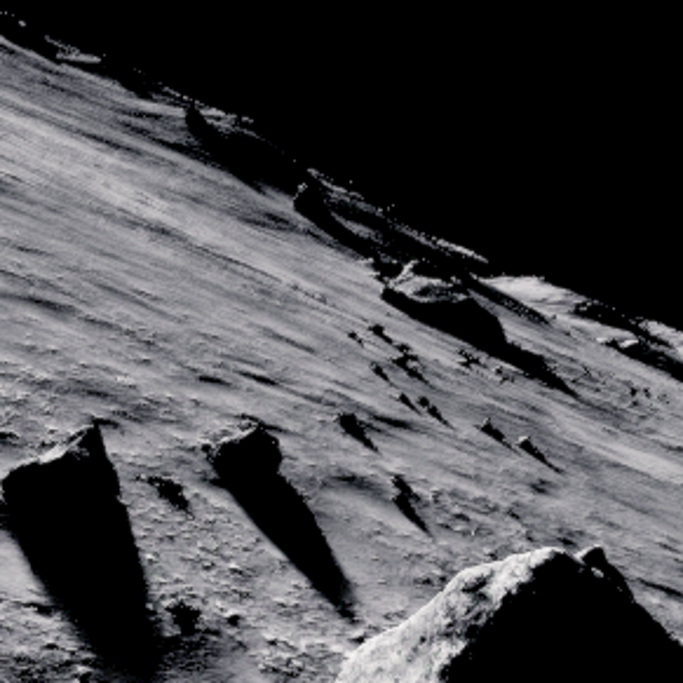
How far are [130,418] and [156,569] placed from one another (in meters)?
2.33

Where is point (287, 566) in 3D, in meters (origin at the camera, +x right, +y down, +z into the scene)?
(-0.38, 1.54, 5.04)

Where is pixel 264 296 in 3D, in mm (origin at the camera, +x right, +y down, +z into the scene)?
(-1851, -1006, 17305)

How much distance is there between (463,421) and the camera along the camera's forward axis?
1364 cm

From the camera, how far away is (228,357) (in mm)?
10062

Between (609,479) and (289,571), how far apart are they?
36.3ft

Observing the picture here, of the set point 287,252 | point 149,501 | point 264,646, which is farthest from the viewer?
point 287,252

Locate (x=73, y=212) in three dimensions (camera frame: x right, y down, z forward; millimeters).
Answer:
(-5998, -2882, 16270)

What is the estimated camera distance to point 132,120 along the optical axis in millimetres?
76333

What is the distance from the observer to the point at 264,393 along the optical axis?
9164 mm

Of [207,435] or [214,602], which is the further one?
[207,435]

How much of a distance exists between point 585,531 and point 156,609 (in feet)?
24.8

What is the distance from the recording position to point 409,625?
3.70 meters

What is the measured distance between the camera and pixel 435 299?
1420 inches

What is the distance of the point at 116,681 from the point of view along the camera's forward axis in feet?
10.1

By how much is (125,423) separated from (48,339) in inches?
68.9

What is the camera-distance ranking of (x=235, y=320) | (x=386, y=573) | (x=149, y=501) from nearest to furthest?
(x=149, y=501)
(x=386, y=573)
(x=235, y=320)

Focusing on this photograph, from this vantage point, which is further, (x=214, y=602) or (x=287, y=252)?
(x=287, y=252)

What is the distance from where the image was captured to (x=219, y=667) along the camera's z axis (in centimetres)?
356

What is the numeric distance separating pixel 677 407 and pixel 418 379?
3606 centimetres

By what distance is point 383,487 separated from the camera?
7839 mm

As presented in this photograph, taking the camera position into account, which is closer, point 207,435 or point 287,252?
point 207,435

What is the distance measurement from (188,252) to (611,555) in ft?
41.6
